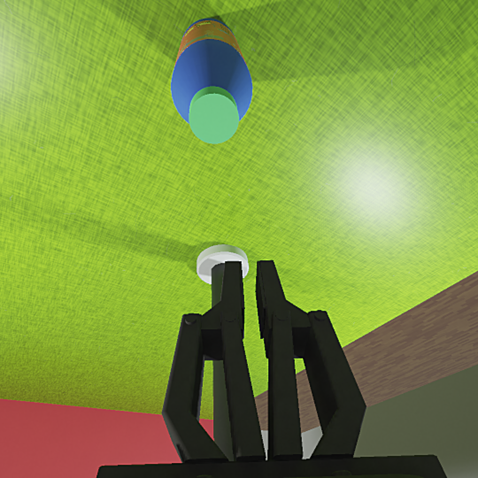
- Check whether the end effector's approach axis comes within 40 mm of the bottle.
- Nope
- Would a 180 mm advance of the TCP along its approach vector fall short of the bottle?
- Nope
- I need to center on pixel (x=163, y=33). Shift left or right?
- Left
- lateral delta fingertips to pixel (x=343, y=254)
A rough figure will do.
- Right 198 mm
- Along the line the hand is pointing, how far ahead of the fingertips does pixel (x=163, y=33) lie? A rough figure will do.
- 239 mm
